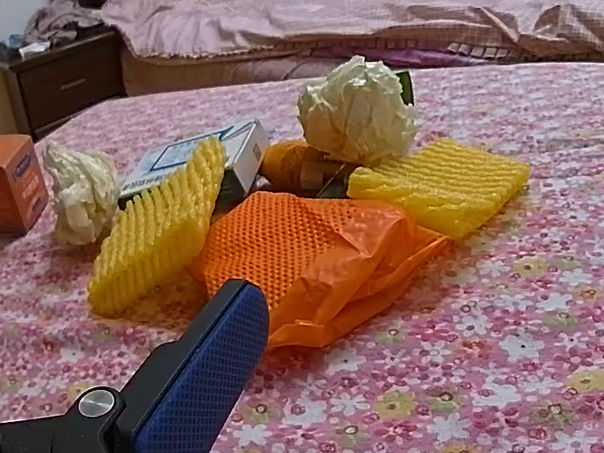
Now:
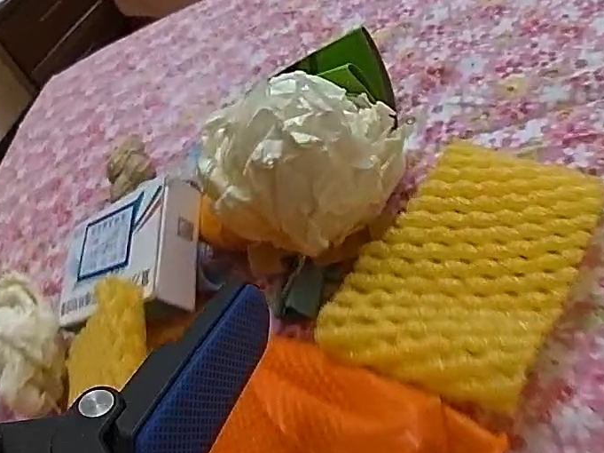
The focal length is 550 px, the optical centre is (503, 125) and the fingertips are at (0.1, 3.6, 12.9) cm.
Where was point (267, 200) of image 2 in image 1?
[344, 111]
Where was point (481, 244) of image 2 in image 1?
[452, 174]
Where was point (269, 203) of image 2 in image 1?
[344, 114]
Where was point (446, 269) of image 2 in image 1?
[429, 176]
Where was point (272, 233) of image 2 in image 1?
[334, 139]
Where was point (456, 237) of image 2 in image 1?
[439, 168]
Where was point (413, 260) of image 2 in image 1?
[412, 170]
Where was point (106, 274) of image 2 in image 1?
[184, 163]
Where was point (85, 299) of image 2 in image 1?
[155, 178]
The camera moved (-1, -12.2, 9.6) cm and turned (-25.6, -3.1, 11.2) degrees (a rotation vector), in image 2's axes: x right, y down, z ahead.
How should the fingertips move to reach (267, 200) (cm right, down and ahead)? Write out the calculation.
Match in image 1: (344, 111)
Lens distortion: noticeable, but triangulation still works here
Corrected for the turn = (344, 111) rotated by (25.6, 3.1, -11.2) degrees = (336, -118)
Shift in y = -118 − 200 = -318 px
Pixels from centre = -118 − 125 = -243 px
Depth = (focal length × move down − pixels from centre × move ahead) / shift = (550 × (-12.2) − (-243) × 9.6) / (-318) = (-6710 − (-2332.8)) / (-318) = -4377.2 / (-318) = 13.8 cm
Right of the camera ≈ -6.4 cm
Down from the camera ≈ 2.0 cm
From the fingertips = (right, down, depth) − fingertips = (-6.4, 2.0, 13.8) − (0.1, 3.6, 12.9) = (-6.5, -1.6, 0.9) cm
Between the fingers? no
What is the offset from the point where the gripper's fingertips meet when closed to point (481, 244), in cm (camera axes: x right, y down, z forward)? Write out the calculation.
Match in image 1: (452, 174)
Lens distortion: small
Corrected for the turn = (452, 174) rotated by (25.6, 3.1, -11.2) degrees = (466, -72)
Shift in y = -72 − 244 = -316 px
Pixels from centre = -72 − 125 = -197 px
Depth = (focal length × move down − pixels from centre × move ahead) / shift = (550 × (-12.2) − (-197) × 9.6) / (-316) = (-6710 − (-1891.2)) / (-316) = -4818.8 / (-316) = 15.2 cm
Right of the camera = (x − centre x) × depth / focal length = (481 − 503) × 15.2 / 550 = -0.6 cm
Down from the camera = (y − centre y) × depth / focal length = (244 − 125) × 15.2 / 550 = 3.3 cm
From the fingertips = (right, down, depth) − fingertips = (-0.6, 3.3, 15.2) − (0.1, 3.6, 12.9) = (-0.7, -0.3, 2.3) cm
Between the fingers? no
